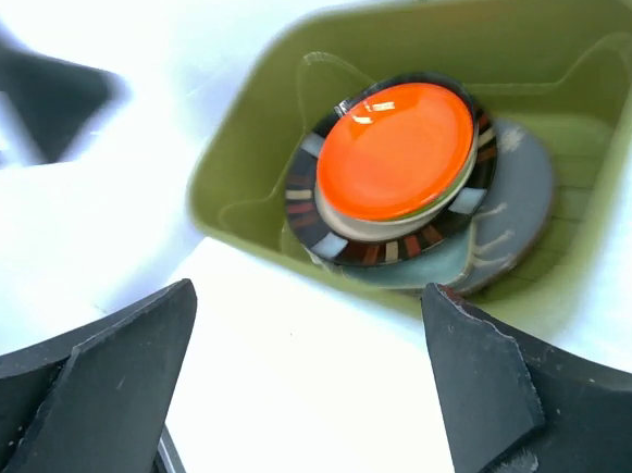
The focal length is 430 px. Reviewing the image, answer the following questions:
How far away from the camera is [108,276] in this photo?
2.213 ft

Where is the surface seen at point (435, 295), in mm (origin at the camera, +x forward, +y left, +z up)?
(136, -38, -19)

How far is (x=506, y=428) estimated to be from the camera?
8.3cm

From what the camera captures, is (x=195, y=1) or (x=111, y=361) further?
(x=195, y=1)

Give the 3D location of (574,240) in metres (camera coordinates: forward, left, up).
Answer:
(0.366, -0.227, -0.004)

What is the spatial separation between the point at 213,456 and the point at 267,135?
0.387 meters

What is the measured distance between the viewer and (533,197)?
0.368 m

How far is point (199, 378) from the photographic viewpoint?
56.0 centimetres

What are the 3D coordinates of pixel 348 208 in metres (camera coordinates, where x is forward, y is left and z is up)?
(0.416, -0.032, 0.027)

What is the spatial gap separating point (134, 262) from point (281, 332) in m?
0.308

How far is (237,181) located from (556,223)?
0.335 m

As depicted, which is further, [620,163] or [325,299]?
[325,299]

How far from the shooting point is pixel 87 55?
51.0 centimetres

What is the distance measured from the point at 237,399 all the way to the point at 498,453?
471 millimetres

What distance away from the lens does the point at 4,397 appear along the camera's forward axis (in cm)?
6.1

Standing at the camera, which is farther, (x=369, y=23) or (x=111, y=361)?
(x=369, y=23)

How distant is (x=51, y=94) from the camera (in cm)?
23.0

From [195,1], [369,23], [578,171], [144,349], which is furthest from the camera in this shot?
[195,1]

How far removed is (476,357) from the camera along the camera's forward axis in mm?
99

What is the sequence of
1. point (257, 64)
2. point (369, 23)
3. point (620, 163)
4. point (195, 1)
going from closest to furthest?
point (620, 163), point (369, 23), point (257, 64), point (195, 1)

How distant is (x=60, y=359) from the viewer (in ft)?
0.263

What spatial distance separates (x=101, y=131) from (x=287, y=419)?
1.413 ft

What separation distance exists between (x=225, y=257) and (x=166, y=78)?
0.849ft
